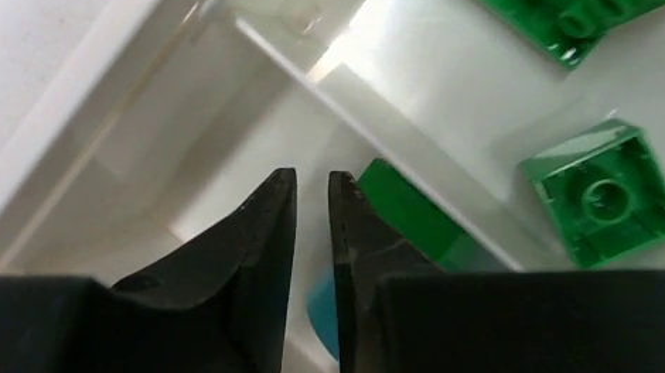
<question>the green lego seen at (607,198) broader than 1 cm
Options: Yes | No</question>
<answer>Yes</answer>
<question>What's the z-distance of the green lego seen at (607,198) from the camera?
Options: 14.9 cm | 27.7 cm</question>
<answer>14.9 cm</answer>
